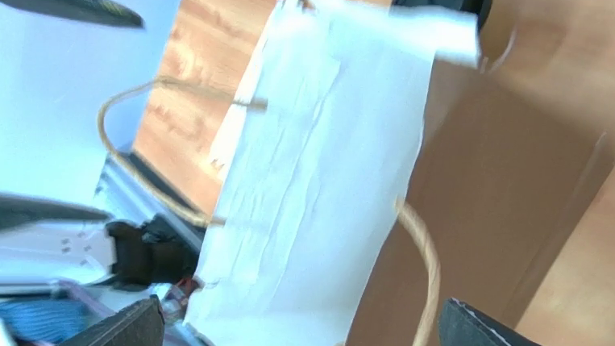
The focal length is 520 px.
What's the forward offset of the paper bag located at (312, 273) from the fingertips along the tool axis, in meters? 0.074 m along the approach axis.
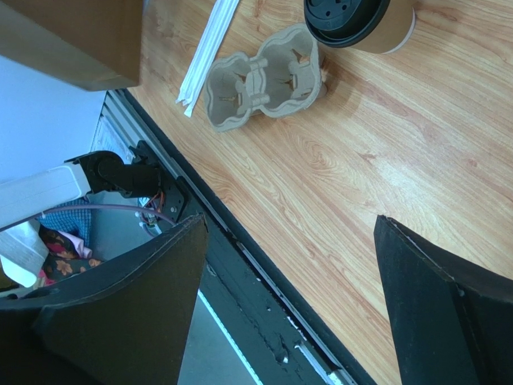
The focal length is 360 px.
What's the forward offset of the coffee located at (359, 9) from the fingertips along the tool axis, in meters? 0.221 m along the approach axis.
